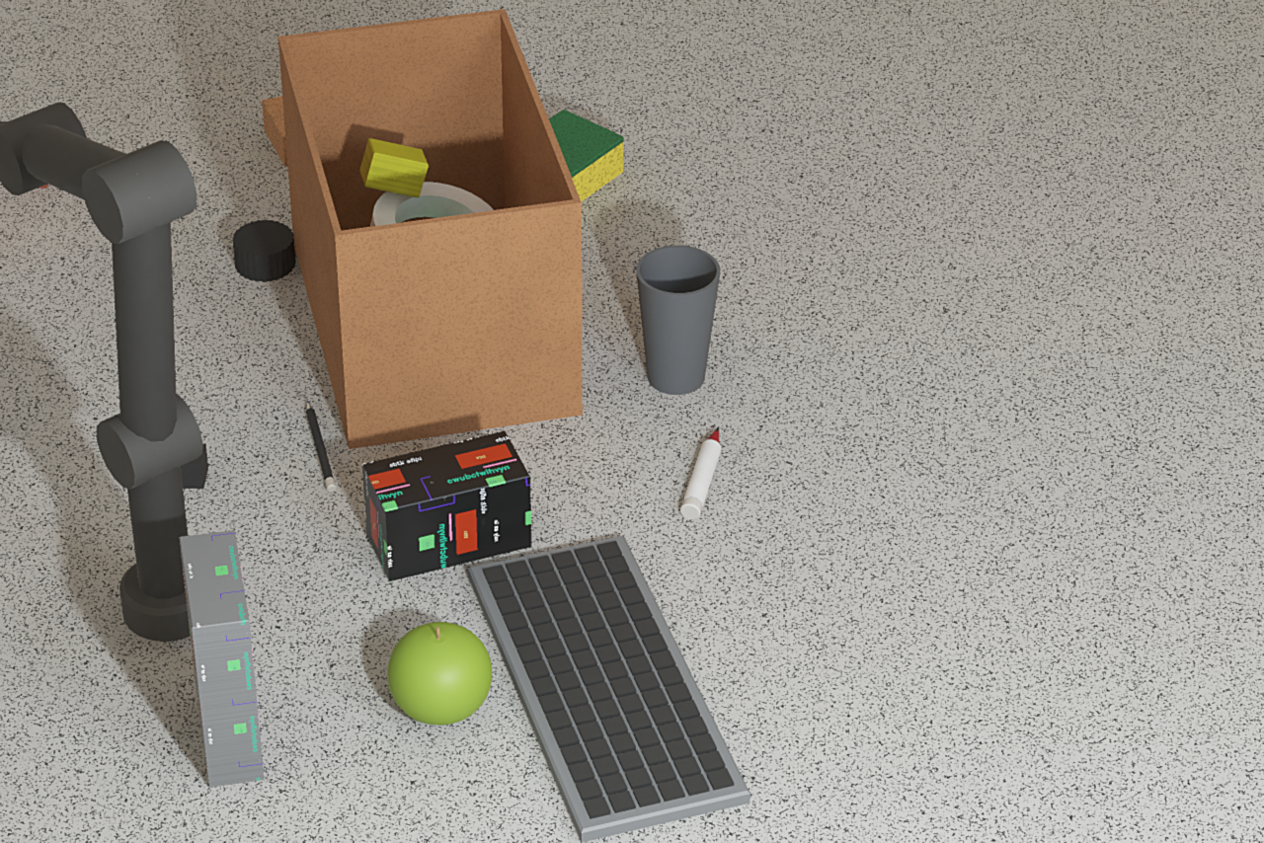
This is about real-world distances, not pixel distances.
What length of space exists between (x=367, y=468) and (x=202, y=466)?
16.7 centimetres

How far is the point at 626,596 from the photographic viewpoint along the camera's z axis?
248.6 cm

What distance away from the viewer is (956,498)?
260.6 centimetres

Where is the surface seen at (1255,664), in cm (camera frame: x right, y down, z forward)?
(48.3, 18.8, 245.6)

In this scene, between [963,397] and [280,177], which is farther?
[280,177]

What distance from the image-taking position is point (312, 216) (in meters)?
2.667

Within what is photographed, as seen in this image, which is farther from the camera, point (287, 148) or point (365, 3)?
point (365, 3)

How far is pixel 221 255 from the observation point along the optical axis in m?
2.860

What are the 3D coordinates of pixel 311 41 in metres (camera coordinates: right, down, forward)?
(-0.277, -0.328, 2.741)

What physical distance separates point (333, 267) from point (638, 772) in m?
0.506

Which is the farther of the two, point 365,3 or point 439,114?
point 365,3

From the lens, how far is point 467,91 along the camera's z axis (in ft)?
9.222

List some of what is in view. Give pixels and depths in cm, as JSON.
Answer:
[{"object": "marker", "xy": [701, 477], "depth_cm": 260.0}, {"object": "cup", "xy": [676, 315], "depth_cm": 264.4}]

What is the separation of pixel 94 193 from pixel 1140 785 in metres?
0.877

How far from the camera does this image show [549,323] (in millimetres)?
2617

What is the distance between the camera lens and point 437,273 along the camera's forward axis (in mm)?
2558

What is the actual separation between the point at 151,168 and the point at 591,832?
57.2cm

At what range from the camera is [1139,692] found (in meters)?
2.431
